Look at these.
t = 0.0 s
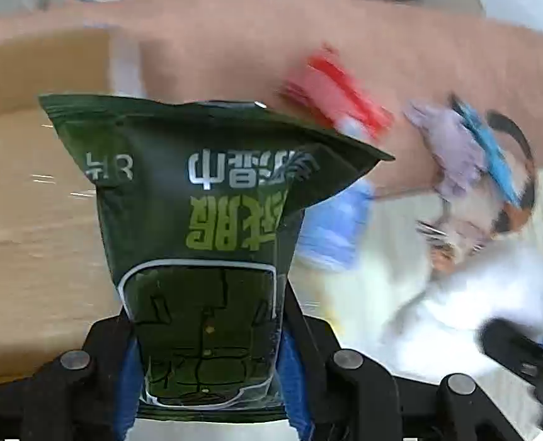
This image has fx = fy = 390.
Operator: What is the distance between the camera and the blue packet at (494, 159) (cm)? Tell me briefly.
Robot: Close to 43 centimeters.
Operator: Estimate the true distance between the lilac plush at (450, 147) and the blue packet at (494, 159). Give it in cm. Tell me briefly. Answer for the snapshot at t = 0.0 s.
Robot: Roughly 8 centimeters in a straight line.
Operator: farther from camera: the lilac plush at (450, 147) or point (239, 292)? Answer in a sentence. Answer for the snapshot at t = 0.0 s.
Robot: It's the lilac plush at (450, 147).
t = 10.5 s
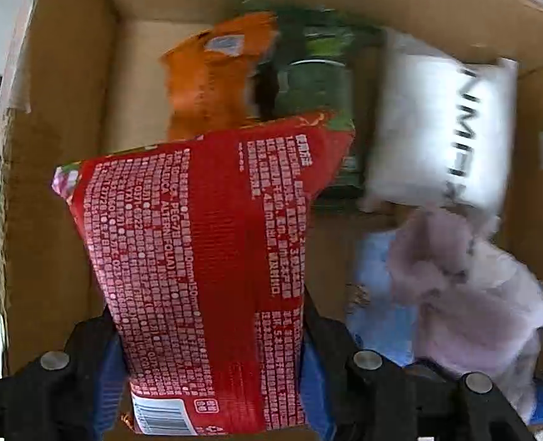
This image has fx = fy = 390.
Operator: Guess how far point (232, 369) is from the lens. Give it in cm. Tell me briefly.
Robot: About 10 centimeters.
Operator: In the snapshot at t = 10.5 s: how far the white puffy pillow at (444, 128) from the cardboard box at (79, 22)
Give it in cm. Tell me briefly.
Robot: Just about 21 centimeters.
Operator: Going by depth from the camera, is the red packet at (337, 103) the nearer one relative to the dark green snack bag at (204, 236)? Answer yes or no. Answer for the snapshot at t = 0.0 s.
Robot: no
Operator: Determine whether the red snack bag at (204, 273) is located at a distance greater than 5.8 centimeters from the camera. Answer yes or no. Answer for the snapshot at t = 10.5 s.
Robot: yes
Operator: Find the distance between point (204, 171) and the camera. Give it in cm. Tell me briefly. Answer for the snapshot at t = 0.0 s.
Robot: Somewhere near 8 centimeters.
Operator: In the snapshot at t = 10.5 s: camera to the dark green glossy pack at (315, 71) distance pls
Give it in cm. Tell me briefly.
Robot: Depth: 21 centimeters.
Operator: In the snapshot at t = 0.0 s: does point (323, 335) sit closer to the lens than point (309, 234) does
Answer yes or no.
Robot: yes
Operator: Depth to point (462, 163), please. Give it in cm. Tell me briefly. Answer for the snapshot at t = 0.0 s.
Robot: Looks like 42 centimeters.
